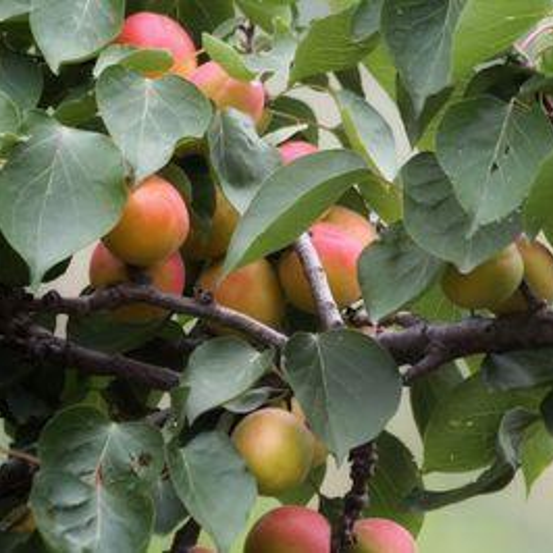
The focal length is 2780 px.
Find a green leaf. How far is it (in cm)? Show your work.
Location: (292, 204)
Edges: (223, 262), (352, 152)
Size in pixels = sqrt((352 - 223)**2 + (262 - 152)**2) = 170 px
Physical size ~ 7.2 cm
Distance from the camera = focal length * physical size / size in pixels = 2780 * 7.2 / 170 = 117.7 cm
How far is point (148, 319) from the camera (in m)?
1.28
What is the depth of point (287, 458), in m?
1.19
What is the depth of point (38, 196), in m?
1.18
